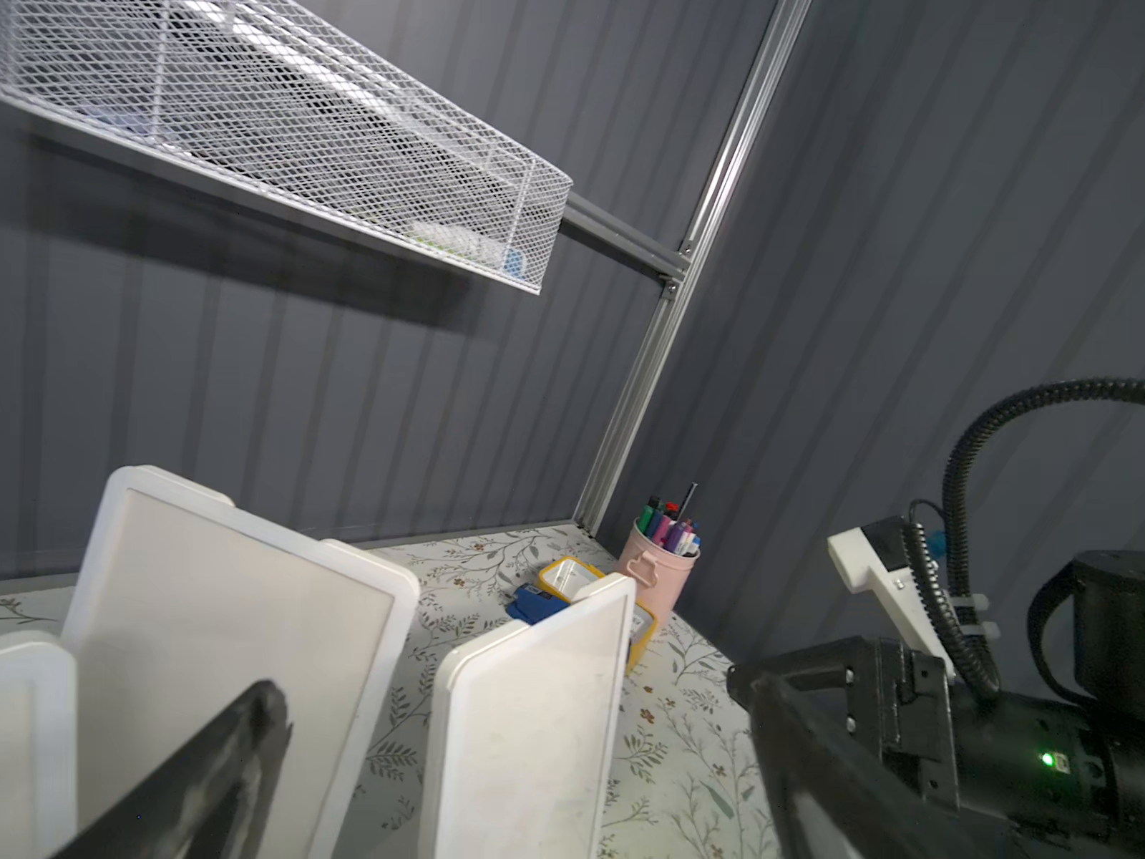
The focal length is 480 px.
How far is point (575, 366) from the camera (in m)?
0.759
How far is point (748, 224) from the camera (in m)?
0.739
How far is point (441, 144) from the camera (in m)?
0.378
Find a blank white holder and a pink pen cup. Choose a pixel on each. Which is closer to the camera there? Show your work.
Blank white holder: at (215, 603), depth ~ 24.0 cm
Pink pen cup: at (650, 565), depth ~ 63.1 cm
Compare the depths: 24.0 < 63.1
Closer to the camera: blank white holder
